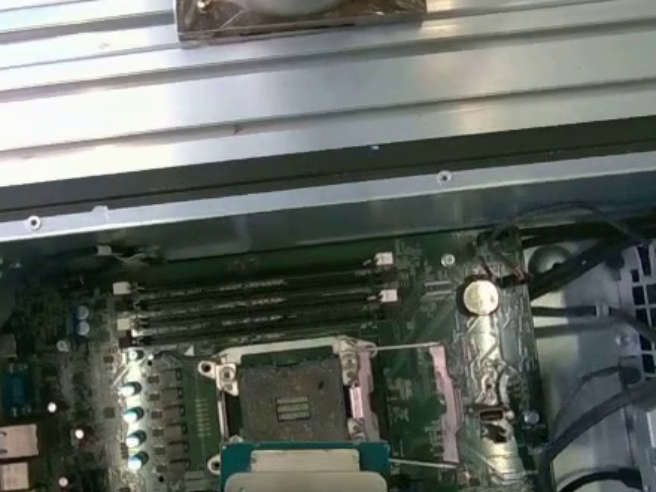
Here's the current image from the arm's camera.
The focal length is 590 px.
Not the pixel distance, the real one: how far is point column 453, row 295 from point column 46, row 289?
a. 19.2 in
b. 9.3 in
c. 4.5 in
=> b. 9.3 in
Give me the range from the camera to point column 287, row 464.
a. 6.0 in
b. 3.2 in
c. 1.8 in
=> a. 6.0 in
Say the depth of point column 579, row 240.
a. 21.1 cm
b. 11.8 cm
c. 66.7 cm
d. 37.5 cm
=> d. 37.5 cm
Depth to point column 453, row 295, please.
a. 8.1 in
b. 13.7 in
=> b. 13.7 in
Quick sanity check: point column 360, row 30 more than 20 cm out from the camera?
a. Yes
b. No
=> a. Yes
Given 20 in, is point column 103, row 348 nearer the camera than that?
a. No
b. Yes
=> b. Yes
